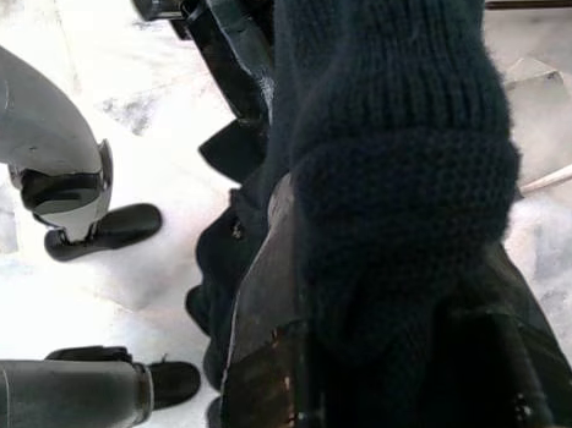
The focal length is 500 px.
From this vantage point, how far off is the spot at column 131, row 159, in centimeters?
89.2cm

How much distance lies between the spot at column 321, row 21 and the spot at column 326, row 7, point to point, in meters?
0.002m

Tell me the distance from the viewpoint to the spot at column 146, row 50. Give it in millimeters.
964mm

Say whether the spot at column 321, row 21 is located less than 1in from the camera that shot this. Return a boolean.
False

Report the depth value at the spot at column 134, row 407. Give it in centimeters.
47.2cm

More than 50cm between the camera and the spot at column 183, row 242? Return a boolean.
True

